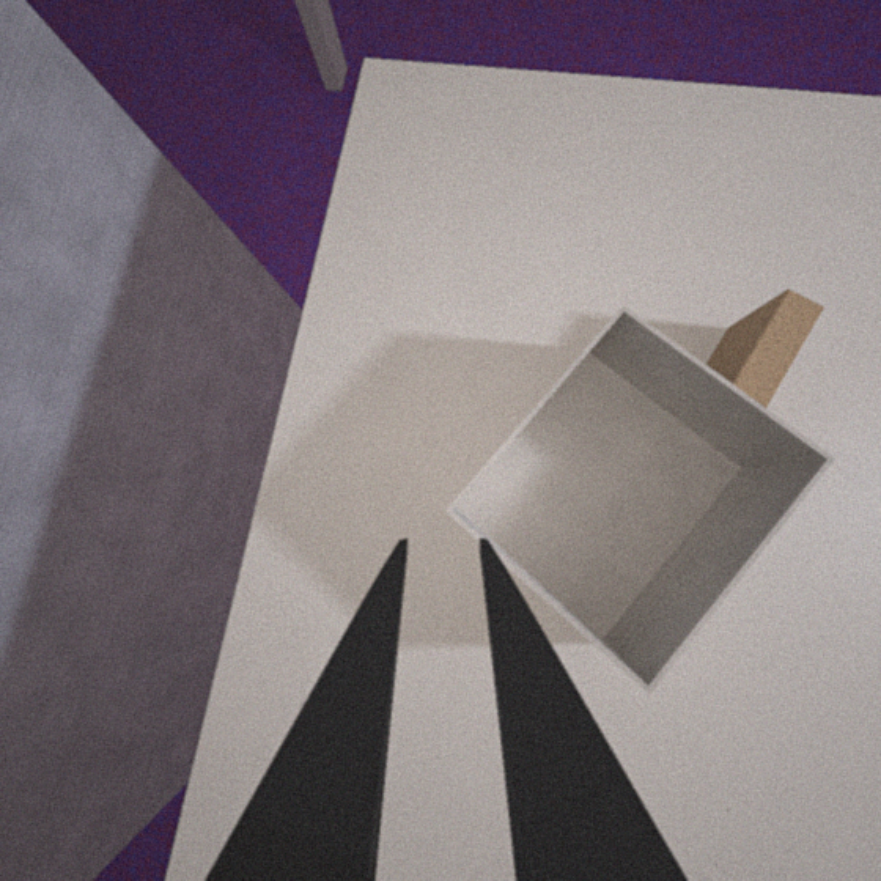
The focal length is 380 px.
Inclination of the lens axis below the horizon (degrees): 81
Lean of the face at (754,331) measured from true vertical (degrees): 1
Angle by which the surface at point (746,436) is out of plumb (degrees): 0
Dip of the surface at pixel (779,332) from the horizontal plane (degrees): 0
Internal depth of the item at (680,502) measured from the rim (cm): 5.7
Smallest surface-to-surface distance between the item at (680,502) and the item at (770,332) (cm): 0.5
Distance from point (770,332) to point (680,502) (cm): 10.4
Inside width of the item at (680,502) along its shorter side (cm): 11.7
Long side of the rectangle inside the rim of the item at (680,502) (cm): 13.5
